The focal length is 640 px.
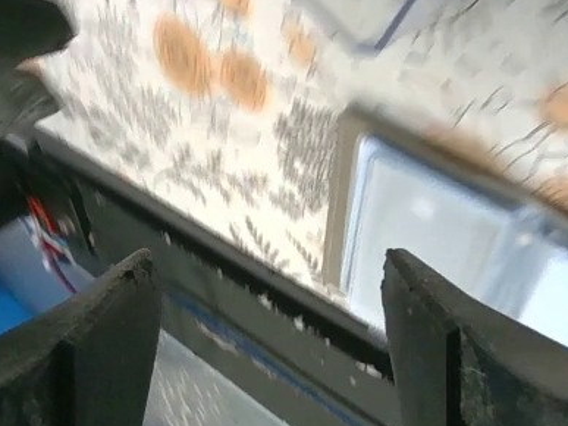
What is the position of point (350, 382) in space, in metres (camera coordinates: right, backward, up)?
(0.037, -0.366, -0.096)

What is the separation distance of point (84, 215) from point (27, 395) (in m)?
0.447

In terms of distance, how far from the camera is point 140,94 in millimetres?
349

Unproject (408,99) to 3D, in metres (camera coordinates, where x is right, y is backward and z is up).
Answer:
(0.044, -0.226, 0.041)

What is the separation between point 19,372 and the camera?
7.8cm

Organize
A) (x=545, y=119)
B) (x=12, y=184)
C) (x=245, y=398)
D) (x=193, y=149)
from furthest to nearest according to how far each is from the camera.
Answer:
1. (x=12, y=184)
2. (x=245, y=398)
3. (x=193, y=149)
4. (x=545, y=119)

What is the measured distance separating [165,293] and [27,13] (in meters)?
0.325

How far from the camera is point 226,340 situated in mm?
441

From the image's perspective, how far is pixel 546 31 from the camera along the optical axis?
0.589 ft

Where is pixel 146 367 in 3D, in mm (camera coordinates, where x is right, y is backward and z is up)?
(-29, -134, -32)

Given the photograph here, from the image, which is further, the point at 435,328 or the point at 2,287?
the point at 2,287

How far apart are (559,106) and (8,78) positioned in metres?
0.154

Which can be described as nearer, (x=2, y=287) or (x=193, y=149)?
(x=193, y=149)

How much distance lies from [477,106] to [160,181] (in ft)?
0.751

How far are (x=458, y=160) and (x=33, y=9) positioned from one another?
0.148 meters

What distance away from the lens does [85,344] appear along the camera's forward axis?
93 millimetres

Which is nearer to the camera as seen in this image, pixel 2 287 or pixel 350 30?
pixel 350 30

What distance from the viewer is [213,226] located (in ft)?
1.227

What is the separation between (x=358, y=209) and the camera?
26.5 centimetres

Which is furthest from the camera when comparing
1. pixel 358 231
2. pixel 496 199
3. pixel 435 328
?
pixel 358 231

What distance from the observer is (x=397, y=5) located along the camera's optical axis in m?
0.207

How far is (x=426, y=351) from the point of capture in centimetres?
10.8

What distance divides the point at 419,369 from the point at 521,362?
3.4 cm
